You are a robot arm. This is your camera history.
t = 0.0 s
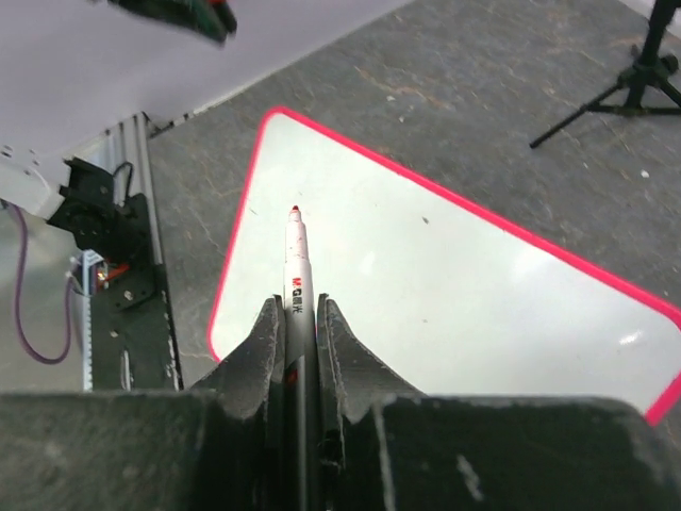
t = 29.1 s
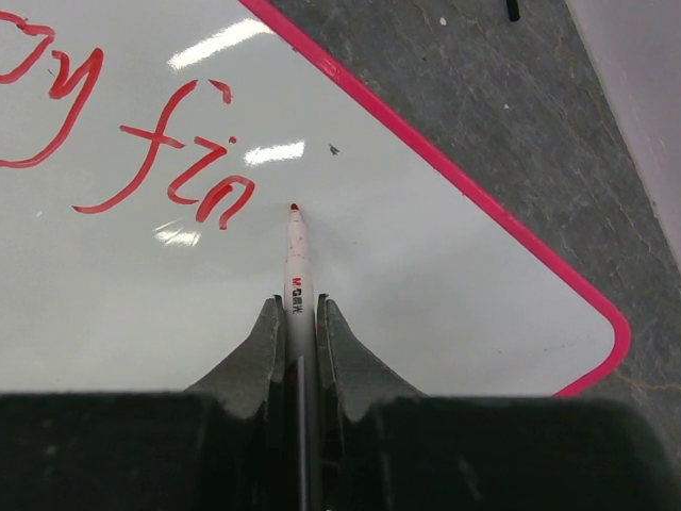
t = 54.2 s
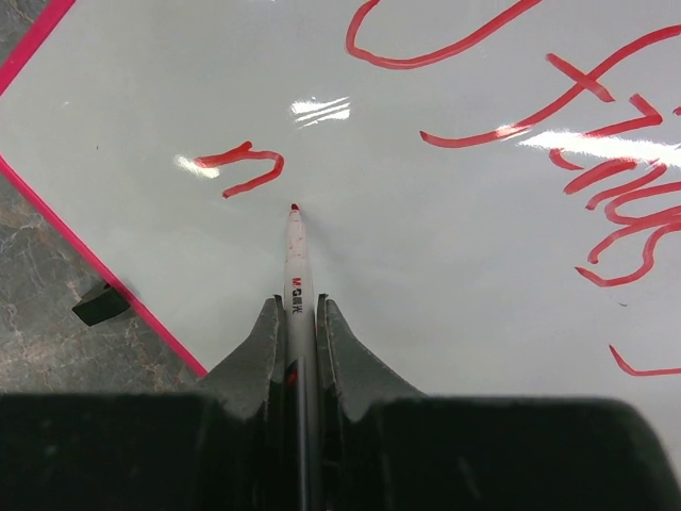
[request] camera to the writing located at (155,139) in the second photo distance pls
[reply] 6.9 inches
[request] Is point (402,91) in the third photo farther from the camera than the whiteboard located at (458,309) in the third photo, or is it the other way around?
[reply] The whiteboard located at (458,309) in the third photo
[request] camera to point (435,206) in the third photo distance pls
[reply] 7.0 inches
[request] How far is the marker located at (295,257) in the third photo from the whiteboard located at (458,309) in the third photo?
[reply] 3.1 inches
